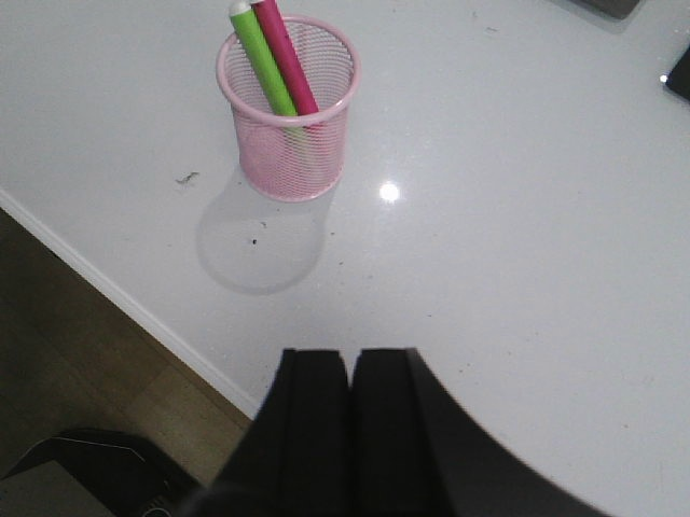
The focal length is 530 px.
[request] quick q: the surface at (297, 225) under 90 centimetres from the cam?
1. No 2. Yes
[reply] 2
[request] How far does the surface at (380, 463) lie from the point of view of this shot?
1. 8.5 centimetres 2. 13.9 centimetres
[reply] 1
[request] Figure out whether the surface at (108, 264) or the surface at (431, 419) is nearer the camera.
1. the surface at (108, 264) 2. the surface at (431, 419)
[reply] 2
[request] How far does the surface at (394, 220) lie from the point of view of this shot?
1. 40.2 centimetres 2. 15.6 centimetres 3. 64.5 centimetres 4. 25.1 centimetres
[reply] 1
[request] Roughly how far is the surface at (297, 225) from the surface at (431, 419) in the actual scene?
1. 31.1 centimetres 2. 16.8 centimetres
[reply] 1
